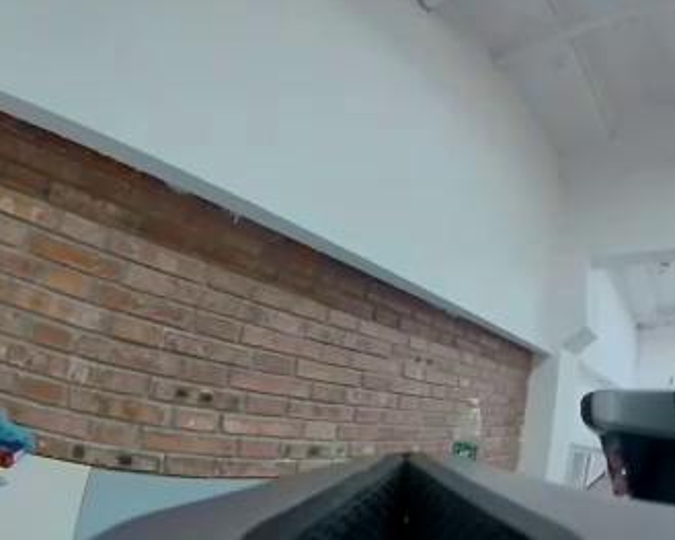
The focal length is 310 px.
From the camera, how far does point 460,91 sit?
126.9cm

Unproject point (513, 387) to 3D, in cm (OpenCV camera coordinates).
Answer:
(94.8, 63.5, 142.6)

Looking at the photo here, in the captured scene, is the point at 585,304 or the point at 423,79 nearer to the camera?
the point at 423,79

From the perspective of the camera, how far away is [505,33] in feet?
4.622

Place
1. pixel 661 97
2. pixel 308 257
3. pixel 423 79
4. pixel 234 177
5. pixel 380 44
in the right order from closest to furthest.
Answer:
pixel 234 177 < pixel 308 257 < pixel 380 44 < pixel 423 79 < pixel 661 97

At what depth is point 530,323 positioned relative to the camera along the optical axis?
4.399 ft

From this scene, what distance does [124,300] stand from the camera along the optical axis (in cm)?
63.2

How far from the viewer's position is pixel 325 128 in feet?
2.717

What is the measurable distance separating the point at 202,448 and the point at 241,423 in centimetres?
10.9

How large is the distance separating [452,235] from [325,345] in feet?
1.965

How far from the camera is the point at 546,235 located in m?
1.612

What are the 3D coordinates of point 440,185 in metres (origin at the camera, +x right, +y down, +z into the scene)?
(0.358, -0.312, 1.072)

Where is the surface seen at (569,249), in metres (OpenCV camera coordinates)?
(1.454, -0.174, 1.633)

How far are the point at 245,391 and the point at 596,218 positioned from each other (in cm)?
214.2

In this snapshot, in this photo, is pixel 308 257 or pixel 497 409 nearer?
pixel 308 257

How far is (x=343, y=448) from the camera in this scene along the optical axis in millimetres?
845

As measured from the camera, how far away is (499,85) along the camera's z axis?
1.542 m

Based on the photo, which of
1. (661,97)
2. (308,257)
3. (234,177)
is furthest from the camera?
(661,97)

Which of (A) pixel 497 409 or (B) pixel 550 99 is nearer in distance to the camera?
(A) pixel 497 409

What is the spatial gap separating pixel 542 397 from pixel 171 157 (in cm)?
194.5

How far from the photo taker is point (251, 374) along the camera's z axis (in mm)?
750

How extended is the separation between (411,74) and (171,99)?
0.851 meters

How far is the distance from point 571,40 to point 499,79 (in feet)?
1.582
